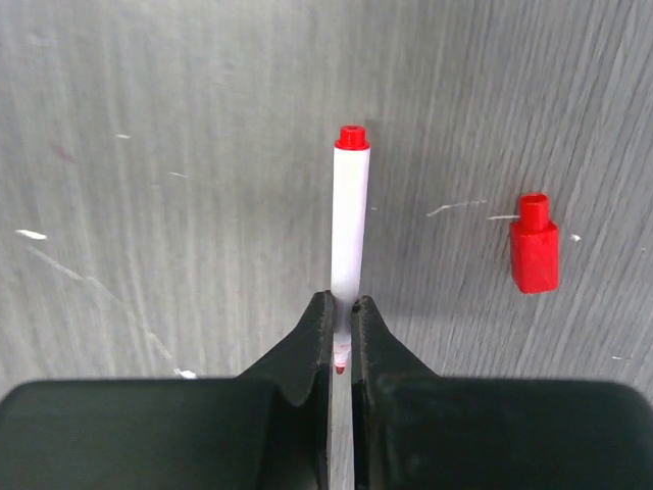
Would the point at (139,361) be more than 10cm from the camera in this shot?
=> yes
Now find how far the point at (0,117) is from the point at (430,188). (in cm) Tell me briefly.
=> The distance separating the point at (430,188) and the point at (0,117) is roughly 14.0cm.
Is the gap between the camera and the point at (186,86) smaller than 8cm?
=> no
